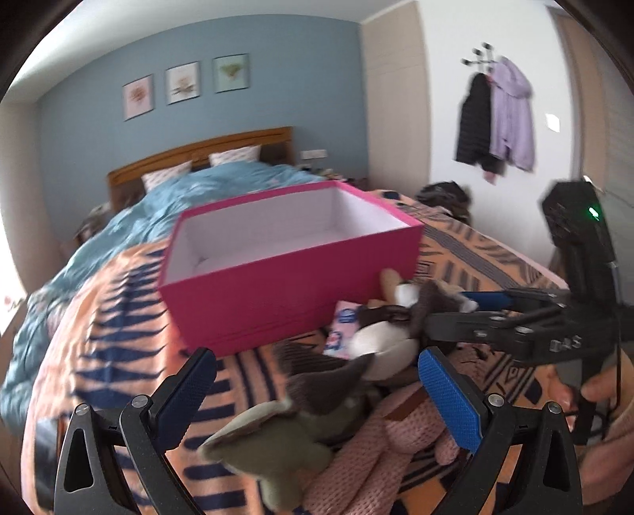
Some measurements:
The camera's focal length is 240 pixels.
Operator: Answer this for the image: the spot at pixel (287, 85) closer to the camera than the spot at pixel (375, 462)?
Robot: nope
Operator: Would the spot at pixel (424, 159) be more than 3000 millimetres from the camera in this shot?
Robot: nope
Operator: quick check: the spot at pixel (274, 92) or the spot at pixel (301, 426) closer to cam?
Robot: the spot at pixel (301, 426)
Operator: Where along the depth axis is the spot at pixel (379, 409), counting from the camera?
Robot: 155 millimetres
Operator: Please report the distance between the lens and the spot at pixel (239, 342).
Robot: 246 millimetres
